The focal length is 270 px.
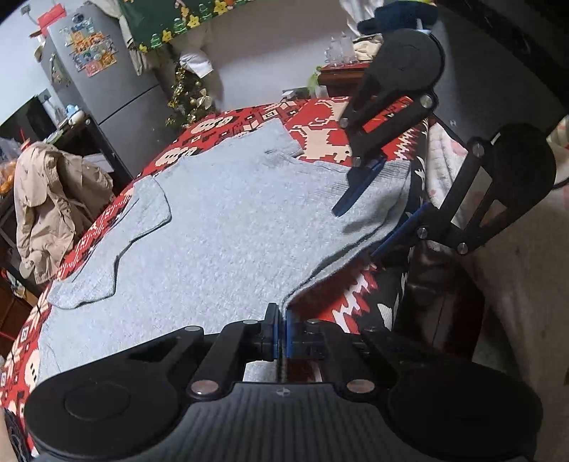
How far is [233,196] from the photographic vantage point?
318 millimetres

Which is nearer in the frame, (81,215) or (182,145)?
(182,145)

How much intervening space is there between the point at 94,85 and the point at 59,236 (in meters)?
0.97

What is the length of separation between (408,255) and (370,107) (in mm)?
123

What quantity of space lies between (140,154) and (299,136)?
1.49 m

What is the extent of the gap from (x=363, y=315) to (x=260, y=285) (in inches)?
3.42

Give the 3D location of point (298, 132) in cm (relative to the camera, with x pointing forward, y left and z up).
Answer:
(39.4, -2.3, 18.5)

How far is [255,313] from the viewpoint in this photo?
200mm

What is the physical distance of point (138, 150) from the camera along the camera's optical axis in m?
1.43

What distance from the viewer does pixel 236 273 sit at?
0.23m

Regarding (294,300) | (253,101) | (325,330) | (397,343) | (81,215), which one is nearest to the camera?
(397,343)

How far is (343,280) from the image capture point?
0.20m

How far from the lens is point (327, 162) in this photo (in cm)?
30.3

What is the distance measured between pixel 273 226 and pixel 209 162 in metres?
0.22

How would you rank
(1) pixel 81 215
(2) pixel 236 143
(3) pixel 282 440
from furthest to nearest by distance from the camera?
(1) pixel 81 215 → (2) pixel 236 143 → (3) pixel 282 440

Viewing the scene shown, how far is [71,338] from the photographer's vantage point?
243 millimetres

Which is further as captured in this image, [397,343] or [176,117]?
[176,117]

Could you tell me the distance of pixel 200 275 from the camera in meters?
0.25

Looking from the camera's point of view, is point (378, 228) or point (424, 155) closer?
point (378, 228)

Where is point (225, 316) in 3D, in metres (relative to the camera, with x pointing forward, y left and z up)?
(0.207, 0.047, -0.055)

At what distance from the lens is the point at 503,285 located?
0.19 m

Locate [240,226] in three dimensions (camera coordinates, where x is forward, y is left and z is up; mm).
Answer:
(274, 45, 23)

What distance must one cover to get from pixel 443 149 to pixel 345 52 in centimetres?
52.9
